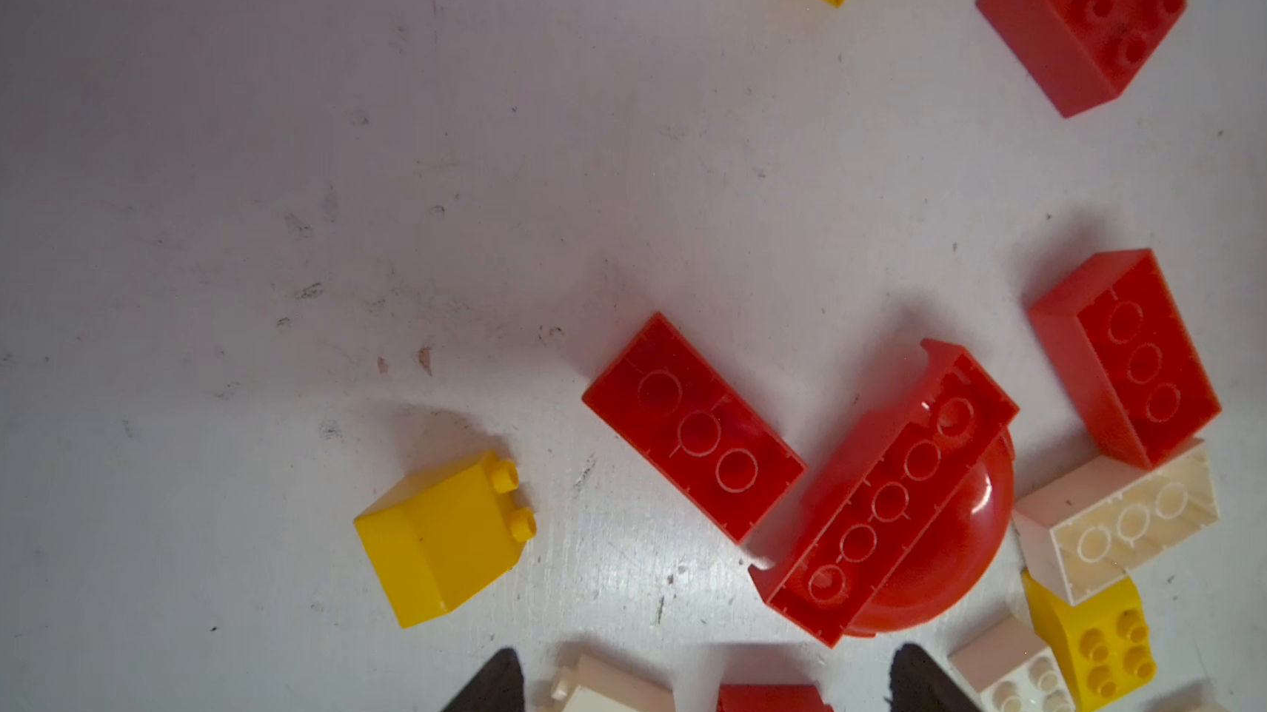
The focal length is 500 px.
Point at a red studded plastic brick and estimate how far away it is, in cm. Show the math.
Position in the image: (660, 393)
Opposite edges: (619, 355), (776, 500)
Size in the image = √((776 − 619)² + (500 − 355)²) = 214 px
True size ≈ 6.3 cm
Distance from the camera = focal length × true size ÷ size in the image = 500 × 6.3 ÷ 214 = 14.7 cm
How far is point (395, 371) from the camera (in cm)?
15.0
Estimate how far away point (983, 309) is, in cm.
17.5
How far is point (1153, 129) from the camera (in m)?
0.17
